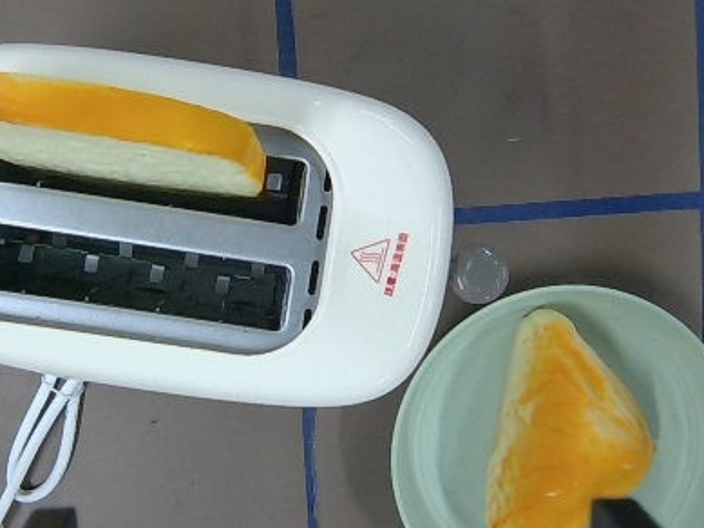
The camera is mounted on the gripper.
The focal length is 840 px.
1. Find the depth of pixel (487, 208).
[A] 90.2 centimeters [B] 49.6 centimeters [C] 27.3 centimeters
[B] 49.6 centimeters
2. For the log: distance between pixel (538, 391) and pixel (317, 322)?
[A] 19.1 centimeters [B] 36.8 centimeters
[A] 19.1 centimeters
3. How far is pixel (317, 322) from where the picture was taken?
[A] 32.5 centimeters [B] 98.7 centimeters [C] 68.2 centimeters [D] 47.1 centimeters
[A] 32.5 centimeters
